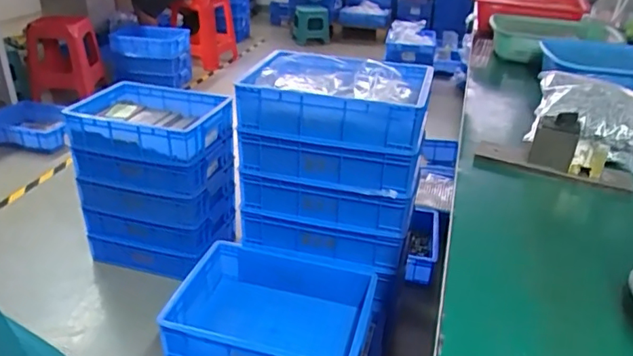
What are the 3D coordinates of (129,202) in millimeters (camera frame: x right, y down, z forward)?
(-551, 72, 1563)

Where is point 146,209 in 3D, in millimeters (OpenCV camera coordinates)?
(-499, 91, 1556)

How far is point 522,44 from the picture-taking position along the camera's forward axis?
3.593ft

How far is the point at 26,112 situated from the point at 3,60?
0.861 feet

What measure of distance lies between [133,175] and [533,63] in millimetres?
1077

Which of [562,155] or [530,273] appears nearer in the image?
[530,273]

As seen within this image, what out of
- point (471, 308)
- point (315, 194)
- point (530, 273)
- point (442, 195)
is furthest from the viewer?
point (442, 195)

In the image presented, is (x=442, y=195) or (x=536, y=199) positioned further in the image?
(x=442, y=195)

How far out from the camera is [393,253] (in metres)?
1.213

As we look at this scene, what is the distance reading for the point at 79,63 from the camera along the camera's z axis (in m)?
2.615

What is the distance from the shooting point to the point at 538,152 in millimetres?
720

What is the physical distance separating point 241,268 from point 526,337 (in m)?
0.916

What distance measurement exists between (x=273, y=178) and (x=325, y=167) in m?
0.132

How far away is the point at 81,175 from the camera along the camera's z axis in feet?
5.106

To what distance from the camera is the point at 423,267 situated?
1610 mm

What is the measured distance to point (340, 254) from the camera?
1.251 metres

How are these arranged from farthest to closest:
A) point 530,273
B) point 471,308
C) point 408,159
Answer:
point 408,159
point 530,273
point 471,308

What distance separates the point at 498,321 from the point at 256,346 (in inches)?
24.77

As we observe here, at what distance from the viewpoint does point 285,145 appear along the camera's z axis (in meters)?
1.168

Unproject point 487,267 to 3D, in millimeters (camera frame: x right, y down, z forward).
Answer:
(179, 94, 559)

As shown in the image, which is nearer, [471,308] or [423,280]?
[471,308]

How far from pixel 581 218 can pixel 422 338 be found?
83.1 centimetres

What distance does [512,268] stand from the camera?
0.563m
